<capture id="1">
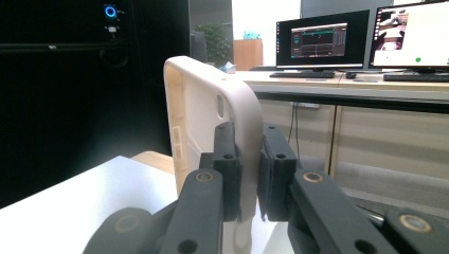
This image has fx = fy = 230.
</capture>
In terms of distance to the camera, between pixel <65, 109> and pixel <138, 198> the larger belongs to pixel <65, 109>.
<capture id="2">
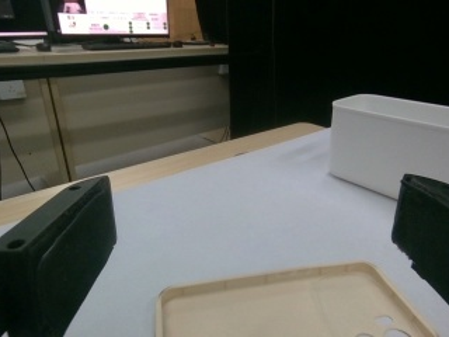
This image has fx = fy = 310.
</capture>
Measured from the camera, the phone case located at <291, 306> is 0.21m away.
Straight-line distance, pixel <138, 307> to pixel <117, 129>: 1.39m.
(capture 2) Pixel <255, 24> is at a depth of 1.28m.
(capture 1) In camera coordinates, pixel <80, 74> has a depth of 1.35m.
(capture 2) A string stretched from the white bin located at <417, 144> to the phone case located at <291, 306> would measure 0.21m.
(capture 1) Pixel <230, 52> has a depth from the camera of 4.65m.
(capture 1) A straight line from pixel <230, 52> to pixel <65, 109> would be 3.77m long.
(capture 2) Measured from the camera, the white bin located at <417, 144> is 0.30m away.
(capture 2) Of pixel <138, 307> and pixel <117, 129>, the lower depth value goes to pixel <138, 307>.
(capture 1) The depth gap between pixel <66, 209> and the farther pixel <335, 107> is 0.87m.
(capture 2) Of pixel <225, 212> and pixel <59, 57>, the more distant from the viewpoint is pixel <59, 57>.
